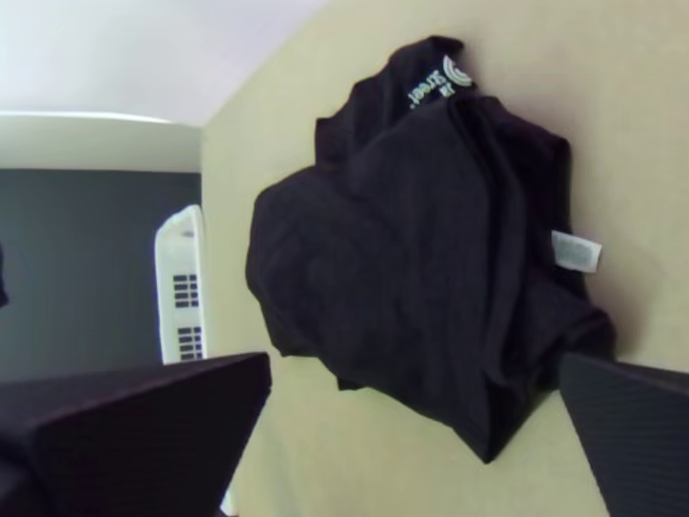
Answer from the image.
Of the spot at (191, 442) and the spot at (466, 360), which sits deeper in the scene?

spot at (466, 360)

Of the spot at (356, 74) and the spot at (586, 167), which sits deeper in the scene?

spot at (356, 74)

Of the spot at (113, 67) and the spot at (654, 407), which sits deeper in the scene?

spot at (113, 67)

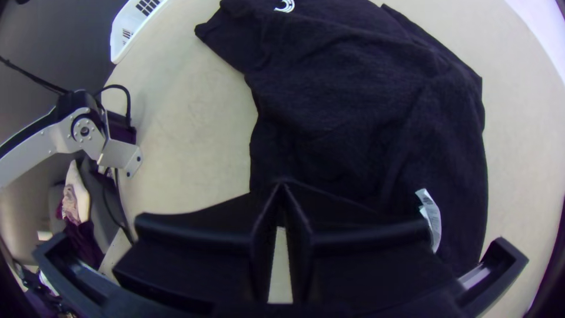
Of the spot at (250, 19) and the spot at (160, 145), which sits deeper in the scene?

spot at (160, 145)

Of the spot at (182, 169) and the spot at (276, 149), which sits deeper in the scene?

spot at (182, 169)

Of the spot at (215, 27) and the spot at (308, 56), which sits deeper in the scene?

spot at (215, 27)

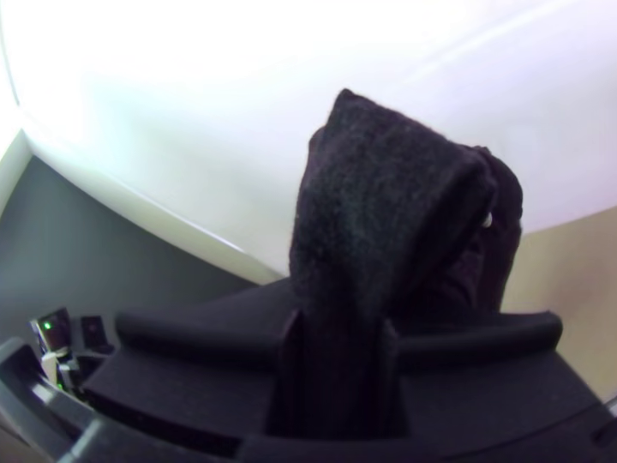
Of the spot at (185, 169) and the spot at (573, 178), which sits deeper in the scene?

spot at (185, 169)

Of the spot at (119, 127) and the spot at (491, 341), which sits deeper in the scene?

spot at (119, 127)

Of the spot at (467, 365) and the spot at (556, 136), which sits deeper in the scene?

spot at (556, 136)

